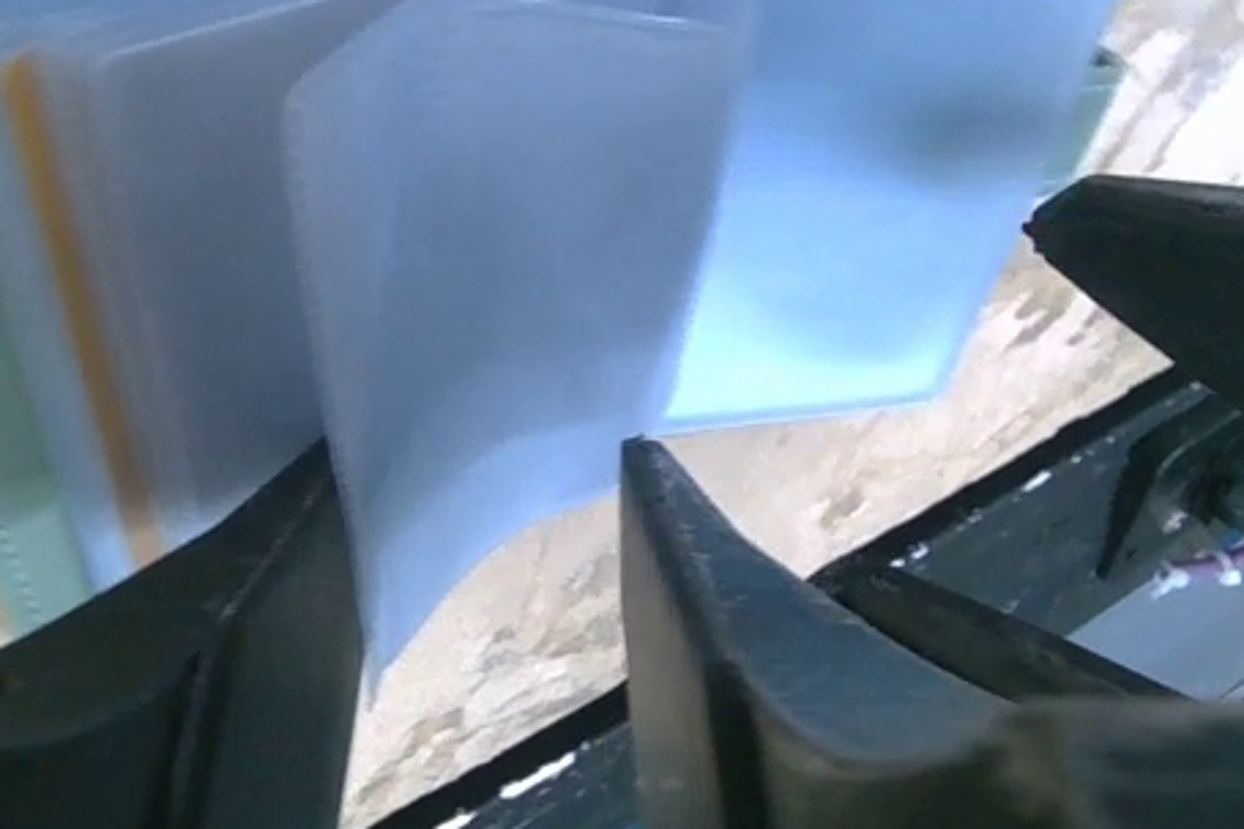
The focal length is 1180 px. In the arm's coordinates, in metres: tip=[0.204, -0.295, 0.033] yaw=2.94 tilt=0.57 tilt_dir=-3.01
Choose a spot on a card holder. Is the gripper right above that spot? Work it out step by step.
Card holder: pixel (504, 129)
Spot straight below the gripper: (459, 408)
Offset right in the picture ≈ 0.007 m
Offset up in the picture ≈ 0.040 m
Picture right, in the arm's axes = (cos(yaw), sin(yaw)) = (cos(2.94), sin(2.94)) = (-0.980, 0.200)
Picture up, in the arm's axes = (-sin(yaw), cos(yaw)) = (-0.200, -0.980)
Move = offset right × picture right + offset up × picture up = 0.007 × (-0.980, 0.200) + 0.040 × (-0.200, -0.980) = (-0.015, -0.038) m
New position = tip + move = (0.204, -0.295) + (-0.015, -0.038) = (0.189, -0.333) m
Length of the move = √((-0.015)² + (-0.038)²) = 0.041 m
Lined up (within 0.02 m)? 0.041 ≥ 0.02, so no
